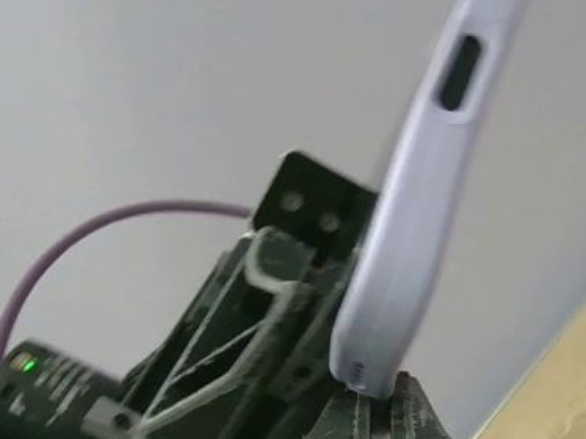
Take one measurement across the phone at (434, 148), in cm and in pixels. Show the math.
Physical size: about 1.2 cm
Endpoints: (399, 136), (467, 160)
Size in the image = sqrt((467 - 399)^2 + (160 - 136)^2) = 72 px
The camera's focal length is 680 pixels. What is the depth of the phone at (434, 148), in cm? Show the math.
Depth = focal length * physical size / size in the image = 680 * 1.2 / 72 = 11.3 cm
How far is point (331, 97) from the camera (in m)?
0.72
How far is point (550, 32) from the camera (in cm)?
78.4
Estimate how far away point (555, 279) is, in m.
0.82
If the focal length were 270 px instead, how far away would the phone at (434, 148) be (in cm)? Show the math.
Depth = focal length * physical size / size in the image = 270 * 1.2 / 72 = 4.5 cm
